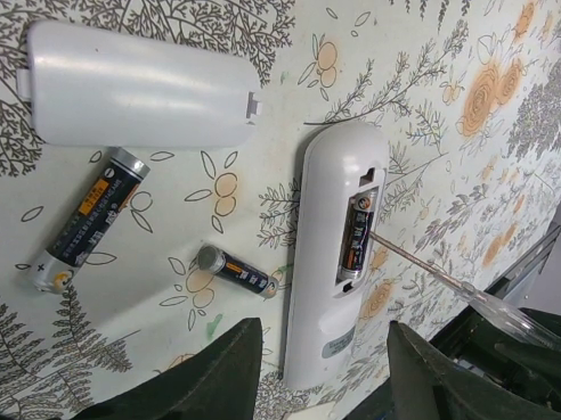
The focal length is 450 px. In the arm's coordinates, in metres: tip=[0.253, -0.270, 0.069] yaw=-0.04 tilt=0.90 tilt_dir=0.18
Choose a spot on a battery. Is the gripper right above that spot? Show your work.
Battery: at (59, 261)
Spot straight below the gripper: (240, 278)
Offset right in the picture ≈ -0.054 m
Offset up in the picture ≈ 0.040 m
Picture right, in the arm's axes = (cos(yaw), sin(yaw)) = (cos(-0.04), sin(-0.04)) = (0.999, -0.040)
Picture up, in the arm's axes = (-sin(yaw), cos(yaw)) = (0.040, 0.999)
Move = offset right × picture right + offset up × picture up = -0.054 × (0.999, -0.040) + 0.040 × (0.040, 0.999) = (-0.052, 0.042) m
New position = tip + move = (0.253, -0.270) + (-0.052, 0.042) = (0.201, -0.228) m
Length of the move = √((-0.052)² + 0.042²) = 0.067 m
Lined up (within 0.02 m)? 0.067 ≥ 0.02, so no
